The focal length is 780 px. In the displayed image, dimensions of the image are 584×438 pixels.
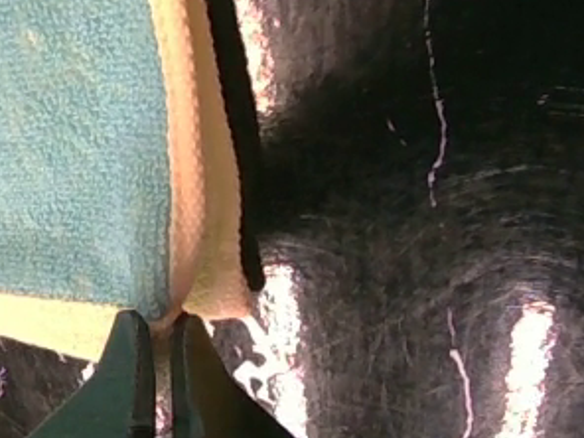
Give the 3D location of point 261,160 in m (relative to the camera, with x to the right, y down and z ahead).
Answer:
(-0.006, -0.010, 0.140)

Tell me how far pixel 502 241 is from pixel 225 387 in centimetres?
5.7

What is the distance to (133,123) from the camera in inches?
5.06

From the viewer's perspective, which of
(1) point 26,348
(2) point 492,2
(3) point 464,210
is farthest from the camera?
(1) point 26,348

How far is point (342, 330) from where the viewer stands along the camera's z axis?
0.518 ft

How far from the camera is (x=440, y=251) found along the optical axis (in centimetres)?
14.0

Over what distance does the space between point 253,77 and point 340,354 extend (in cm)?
6.3

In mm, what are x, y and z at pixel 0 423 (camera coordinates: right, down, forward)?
(-90, 64, 229)

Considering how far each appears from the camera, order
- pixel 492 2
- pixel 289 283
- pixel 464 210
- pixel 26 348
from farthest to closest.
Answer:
pixel 26 348 > pixel 289 283 > pixel 464 210 > pixel 492 2

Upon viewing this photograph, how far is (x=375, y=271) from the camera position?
0.482ft

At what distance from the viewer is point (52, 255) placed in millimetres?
152

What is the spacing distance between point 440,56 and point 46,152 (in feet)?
0.233

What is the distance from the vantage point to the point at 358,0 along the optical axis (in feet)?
0.386

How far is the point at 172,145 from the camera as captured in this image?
12.7cm

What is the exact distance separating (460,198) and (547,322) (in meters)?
0.029

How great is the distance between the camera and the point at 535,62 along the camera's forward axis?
116 millimetres

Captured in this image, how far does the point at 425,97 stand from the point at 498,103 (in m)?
0.011

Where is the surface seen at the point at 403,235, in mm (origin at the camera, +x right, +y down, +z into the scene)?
(19, 3, 140)

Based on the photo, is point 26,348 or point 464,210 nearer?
point 464,210

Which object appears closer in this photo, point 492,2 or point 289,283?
point 492,2

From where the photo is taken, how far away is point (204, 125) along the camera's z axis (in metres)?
0.129

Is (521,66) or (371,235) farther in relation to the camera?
(371,235)
